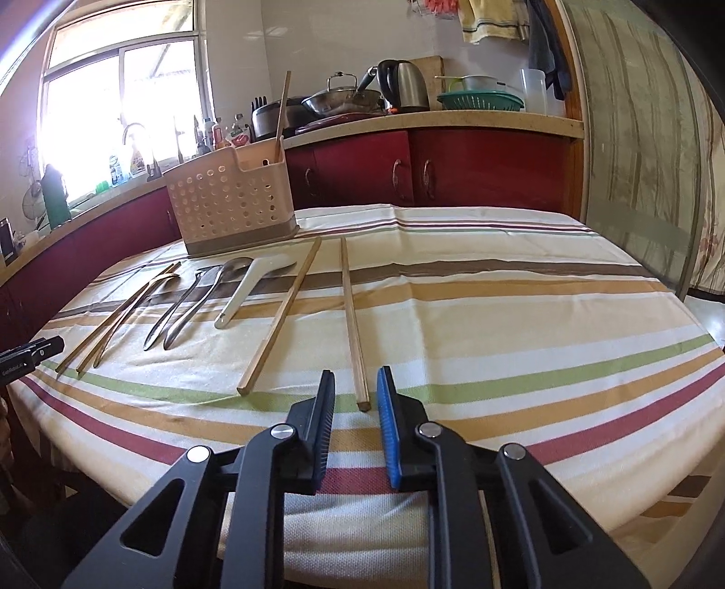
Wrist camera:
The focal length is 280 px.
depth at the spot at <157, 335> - 20 centimetres
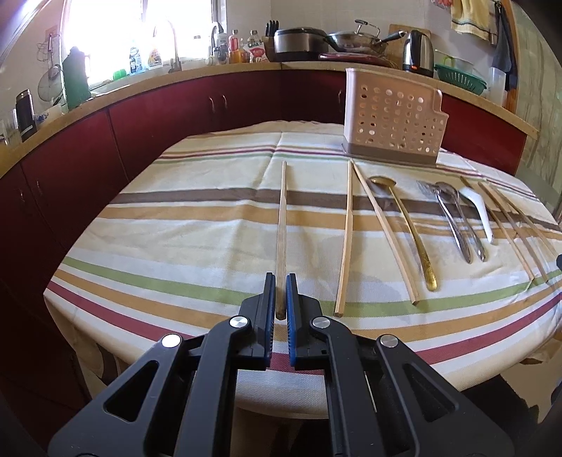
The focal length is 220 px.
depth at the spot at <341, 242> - 19 centimetres
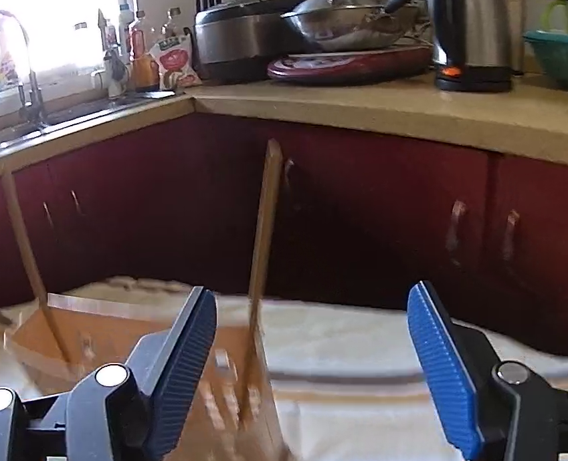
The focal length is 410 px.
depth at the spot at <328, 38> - 82 centimetres
